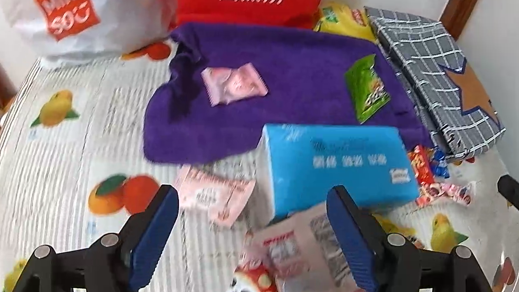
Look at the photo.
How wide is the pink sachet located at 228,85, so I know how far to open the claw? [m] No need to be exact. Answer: Something like 0.04 m.
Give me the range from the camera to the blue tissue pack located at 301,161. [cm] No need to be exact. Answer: It's 21 cm away.
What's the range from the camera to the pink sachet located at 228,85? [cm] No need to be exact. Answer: The pink sachet located at 228,85 sits about 31 cm away.
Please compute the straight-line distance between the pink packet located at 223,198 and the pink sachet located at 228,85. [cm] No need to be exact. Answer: Approximately 15 cm.
